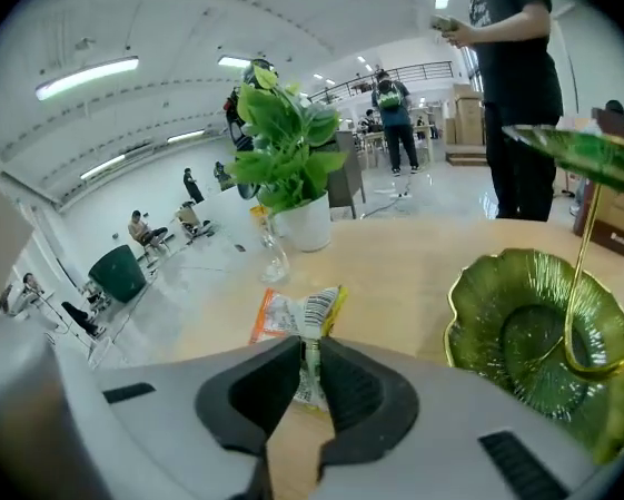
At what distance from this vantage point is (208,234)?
2.935 meters

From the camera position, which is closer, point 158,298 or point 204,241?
point 158,298

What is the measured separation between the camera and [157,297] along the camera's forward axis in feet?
4.664

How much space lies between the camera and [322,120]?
0.280 metres

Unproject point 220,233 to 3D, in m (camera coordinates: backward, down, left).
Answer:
(-2.711, -0.295, 1.585)

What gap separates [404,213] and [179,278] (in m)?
2.462

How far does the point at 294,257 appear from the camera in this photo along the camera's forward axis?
0.351 metres

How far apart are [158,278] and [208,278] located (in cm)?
131.0

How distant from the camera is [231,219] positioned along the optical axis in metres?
2.938

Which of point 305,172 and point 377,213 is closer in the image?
point 305,172

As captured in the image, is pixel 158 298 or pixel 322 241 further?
pixel 158 298

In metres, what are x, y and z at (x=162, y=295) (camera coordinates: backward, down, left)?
(-1.428, 0.486, 1.611)

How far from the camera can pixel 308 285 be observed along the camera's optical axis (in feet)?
0.889

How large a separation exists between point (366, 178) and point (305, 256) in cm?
299.2

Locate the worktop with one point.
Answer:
(418, 267)

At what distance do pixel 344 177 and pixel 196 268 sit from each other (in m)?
1.853

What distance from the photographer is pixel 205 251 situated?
2164 mm

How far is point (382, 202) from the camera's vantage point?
170.9cm
